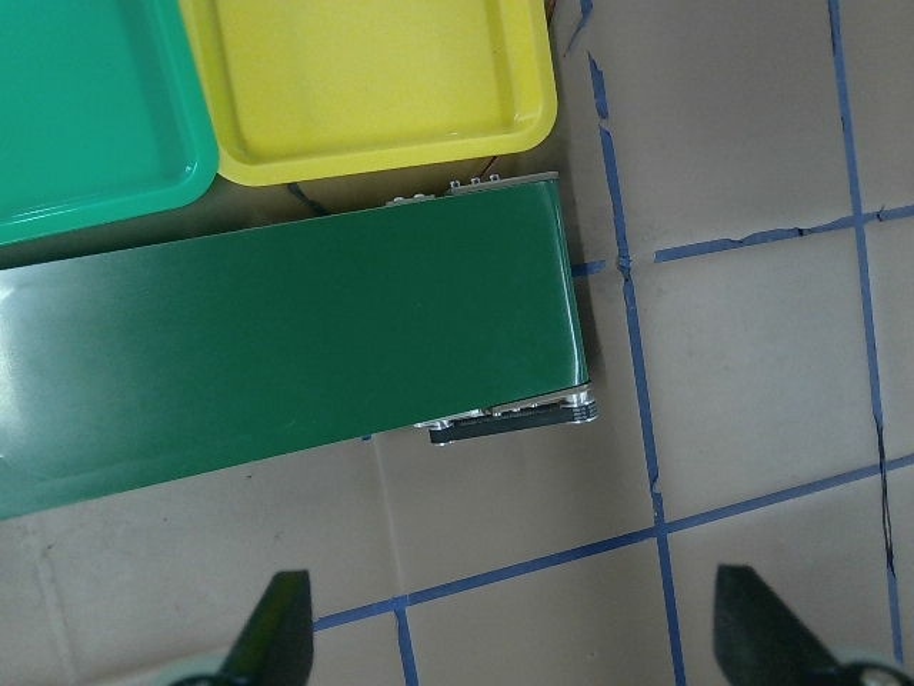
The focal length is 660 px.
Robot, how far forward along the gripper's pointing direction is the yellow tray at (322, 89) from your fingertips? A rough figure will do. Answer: Still 35cm.
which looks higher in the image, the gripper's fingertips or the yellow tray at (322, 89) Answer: In the image, the yellow tray at (322, 89) appears higher than the gripper's fingertips.
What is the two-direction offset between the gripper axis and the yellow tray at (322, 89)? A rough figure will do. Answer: Go 12cm left and 22cm up.
